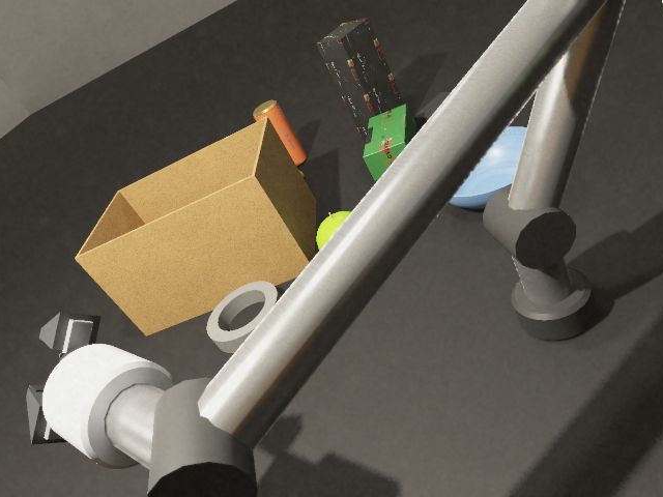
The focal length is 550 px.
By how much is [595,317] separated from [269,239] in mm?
411

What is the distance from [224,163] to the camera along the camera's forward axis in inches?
35.32

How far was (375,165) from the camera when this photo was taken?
0.828m

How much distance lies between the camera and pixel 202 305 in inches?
32.23

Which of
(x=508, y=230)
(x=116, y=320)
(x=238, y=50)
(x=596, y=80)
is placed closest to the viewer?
(x=596, y=80)

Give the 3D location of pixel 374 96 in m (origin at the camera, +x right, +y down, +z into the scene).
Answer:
(0.074, -0.262, 0.948)

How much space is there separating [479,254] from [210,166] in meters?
0.472

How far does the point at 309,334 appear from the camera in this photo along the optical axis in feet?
0.933

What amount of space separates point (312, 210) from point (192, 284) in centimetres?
23.1

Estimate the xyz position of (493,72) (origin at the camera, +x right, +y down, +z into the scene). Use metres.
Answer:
(0.096, -0.105, 0.330)

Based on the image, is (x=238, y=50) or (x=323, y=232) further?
(x=238, y=50)

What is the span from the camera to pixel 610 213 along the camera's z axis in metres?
0.607

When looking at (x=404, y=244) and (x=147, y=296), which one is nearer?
(x=404, y=244)

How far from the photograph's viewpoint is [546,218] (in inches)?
17.38

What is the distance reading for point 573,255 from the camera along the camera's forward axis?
1.918 ft

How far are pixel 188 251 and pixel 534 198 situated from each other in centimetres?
48.3

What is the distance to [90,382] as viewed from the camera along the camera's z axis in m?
0.319
